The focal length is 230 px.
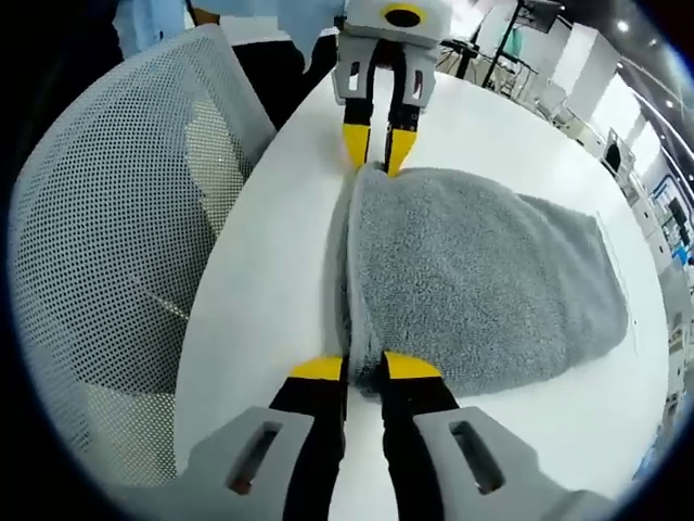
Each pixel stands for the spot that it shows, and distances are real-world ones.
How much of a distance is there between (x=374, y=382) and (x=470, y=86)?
70.4 cm

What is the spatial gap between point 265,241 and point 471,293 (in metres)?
0.144

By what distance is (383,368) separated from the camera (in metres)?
0.102

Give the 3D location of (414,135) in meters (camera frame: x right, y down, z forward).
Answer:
(0.046, -0.097, 0.164)

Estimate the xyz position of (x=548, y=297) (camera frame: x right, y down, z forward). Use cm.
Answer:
(15.1, 3.5, 13.2)

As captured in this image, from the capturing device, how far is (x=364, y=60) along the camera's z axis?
13.1 centimetres

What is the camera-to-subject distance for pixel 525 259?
14.9cm

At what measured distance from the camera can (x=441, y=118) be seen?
0.285 m

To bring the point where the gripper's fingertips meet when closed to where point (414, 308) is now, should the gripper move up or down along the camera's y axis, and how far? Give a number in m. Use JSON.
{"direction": "up", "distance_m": 0.023}

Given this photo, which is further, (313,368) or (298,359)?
(298,359)

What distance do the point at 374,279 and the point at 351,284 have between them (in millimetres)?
14

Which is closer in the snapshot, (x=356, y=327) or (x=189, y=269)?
(x=356, y=327)

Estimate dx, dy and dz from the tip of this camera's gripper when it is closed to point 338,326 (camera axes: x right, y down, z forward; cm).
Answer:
(-2.3, -1.2, 0.4)

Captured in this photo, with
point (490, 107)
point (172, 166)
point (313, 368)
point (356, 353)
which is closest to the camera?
point (313, 368)

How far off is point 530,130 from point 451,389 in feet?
1.901

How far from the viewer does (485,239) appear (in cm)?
15.5

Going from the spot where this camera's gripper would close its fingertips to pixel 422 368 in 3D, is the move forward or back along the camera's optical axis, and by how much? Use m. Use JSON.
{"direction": "back", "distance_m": 0.039}

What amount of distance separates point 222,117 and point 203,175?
6.3 centimetres

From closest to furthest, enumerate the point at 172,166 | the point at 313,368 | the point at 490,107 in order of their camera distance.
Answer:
the point at 313,368
the point at 172,166
the point at 490,107

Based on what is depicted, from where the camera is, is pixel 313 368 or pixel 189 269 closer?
pixel 313 368

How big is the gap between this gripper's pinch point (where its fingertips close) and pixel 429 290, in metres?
0.047

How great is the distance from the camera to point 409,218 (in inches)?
6.20

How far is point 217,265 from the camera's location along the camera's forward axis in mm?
140

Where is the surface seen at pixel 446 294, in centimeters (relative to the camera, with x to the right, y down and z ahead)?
(5.4, 2.5, 13.1)

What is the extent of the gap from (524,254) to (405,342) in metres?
0.124

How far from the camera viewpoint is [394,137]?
6.46 inches

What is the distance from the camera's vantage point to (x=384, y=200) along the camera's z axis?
0.167 meters
